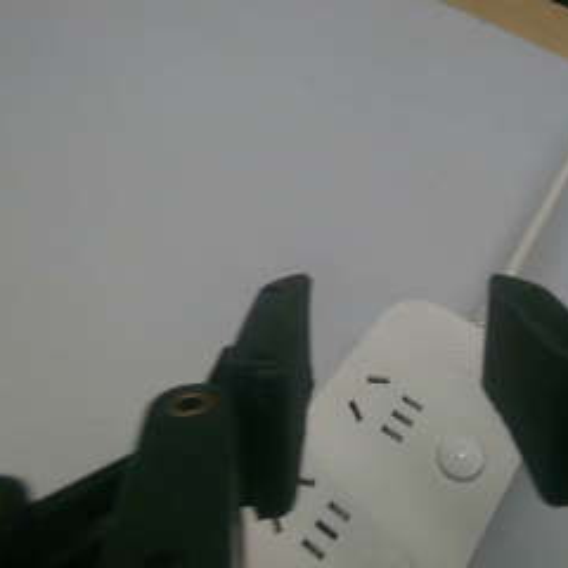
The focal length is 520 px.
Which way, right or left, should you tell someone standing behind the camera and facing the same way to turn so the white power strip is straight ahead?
Right.

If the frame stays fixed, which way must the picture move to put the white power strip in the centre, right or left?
Left.

